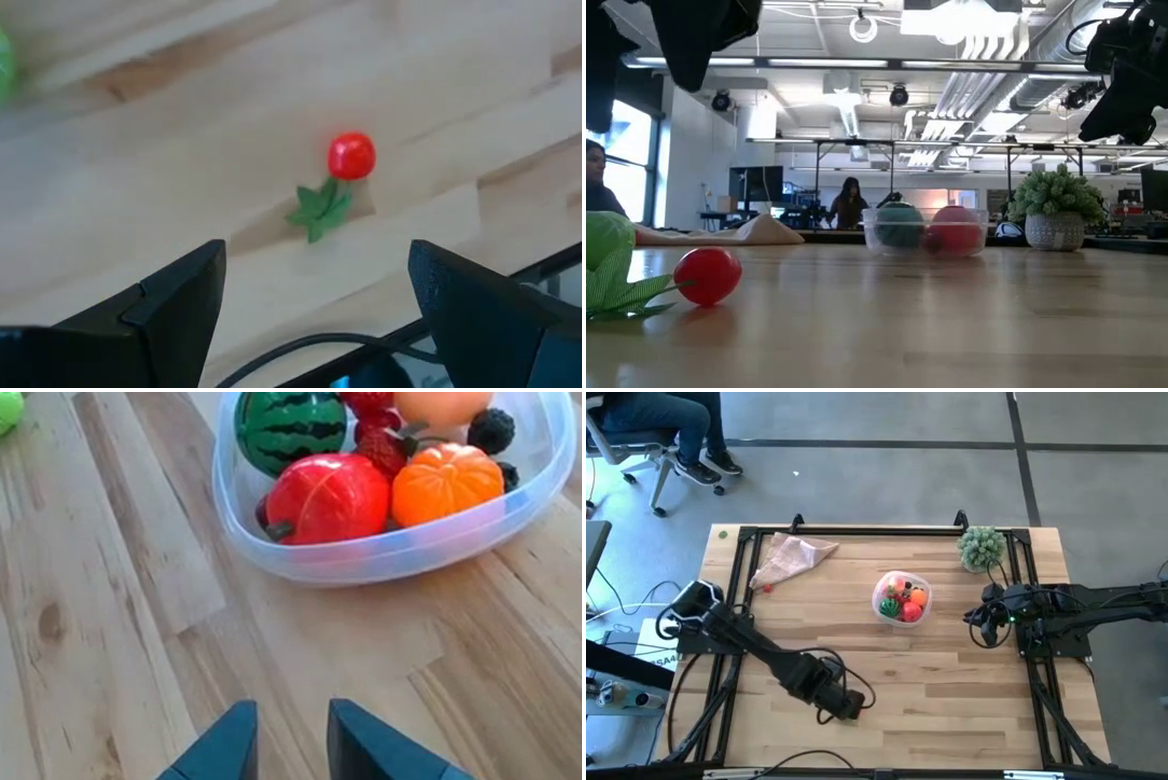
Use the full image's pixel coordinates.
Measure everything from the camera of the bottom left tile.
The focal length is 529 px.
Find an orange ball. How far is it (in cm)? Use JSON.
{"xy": [445, 483], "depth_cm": 25.8}
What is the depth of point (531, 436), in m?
0.290
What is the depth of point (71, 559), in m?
0.371
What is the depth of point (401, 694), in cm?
25.1
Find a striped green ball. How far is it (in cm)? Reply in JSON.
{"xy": [289, 418], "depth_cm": 28.9}
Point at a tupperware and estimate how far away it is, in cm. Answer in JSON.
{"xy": [393, 450], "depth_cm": 28.1}
